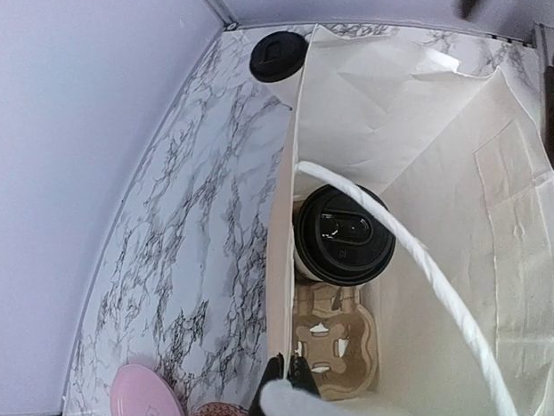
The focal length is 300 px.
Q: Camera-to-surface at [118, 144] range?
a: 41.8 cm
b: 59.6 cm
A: b
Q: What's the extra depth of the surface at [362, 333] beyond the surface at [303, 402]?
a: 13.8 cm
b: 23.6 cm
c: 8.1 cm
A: b
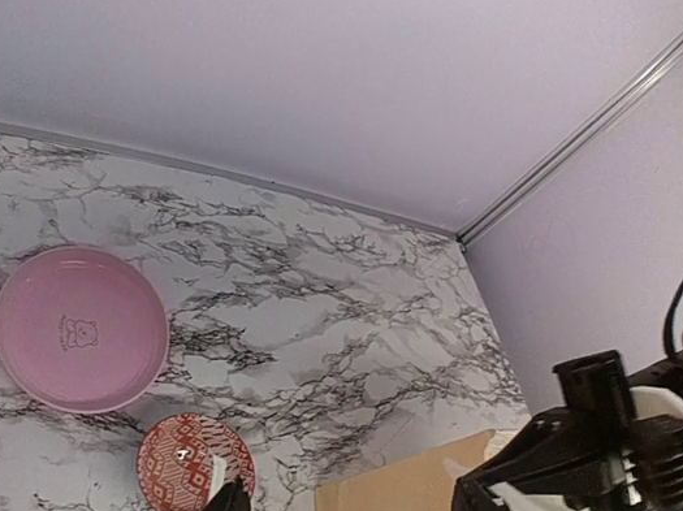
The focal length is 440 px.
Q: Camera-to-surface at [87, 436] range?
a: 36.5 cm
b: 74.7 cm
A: a
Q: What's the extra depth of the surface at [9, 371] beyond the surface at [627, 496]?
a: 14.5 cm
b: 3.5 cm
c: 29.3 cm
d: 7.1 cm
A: a
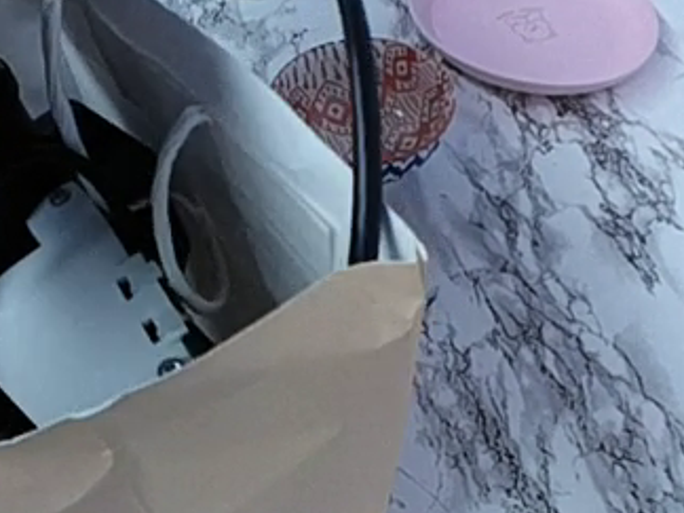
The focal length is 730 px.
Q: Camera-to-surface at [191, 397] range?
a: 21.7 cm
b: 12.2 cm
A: b
